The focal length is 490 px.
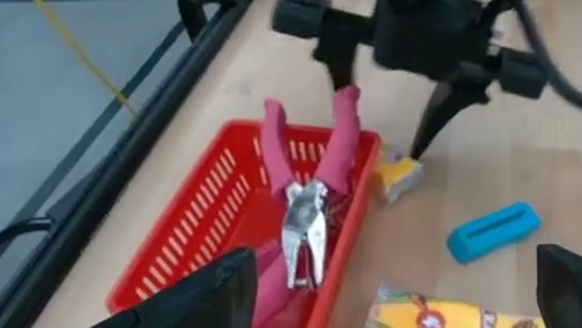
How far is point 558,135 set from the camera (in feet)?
1.126

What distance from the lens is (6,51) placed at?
2.732 m

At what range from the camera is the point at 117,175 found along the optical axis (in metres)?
0.397

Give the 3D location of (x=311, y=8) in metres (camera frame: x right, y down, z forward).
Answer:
(0.014, -0.097, 0.305)

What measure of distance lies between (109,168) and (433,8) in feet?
0.906

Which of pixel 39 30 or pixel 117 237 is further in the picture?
pixel 39 30

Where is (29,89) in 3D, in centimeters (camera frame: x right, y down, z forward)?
(-119.3, -34.2, 238.4)

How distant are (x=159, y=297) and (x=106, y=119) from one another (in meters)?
2.072

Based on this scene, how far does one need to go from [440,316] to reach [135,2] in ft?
9.712

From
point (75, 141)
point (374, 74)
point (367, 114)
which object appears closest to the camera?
point (367, 114)

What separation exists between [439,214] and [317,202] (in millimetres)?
99

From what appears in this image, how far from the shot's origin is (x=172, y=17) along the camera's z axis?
2624mm

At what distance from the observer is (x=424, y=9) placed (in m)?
0.256

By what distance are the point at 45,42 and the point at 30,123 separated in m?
0.753

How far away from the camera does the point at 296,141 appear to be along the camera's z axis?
1.066 ft

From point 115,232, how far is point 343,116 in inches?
7.70

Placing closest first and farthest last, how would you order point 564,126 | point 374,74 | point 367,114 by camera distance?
point 564,126 → point 367,114 → point 374,74

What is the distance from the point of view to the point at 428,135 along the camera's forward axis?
0.330 m

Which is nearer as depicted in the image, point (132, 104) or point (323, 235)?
point (323, 235)

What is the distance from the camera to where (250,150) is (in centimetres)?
34.6

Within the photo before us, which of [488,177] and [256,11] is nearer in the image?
[488,177]

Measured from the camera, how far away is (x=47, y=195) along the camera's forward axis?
1.784 meters

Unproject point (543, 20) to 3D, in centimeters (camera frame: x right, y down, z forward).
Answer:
(24.9, -14.2, 45.5)
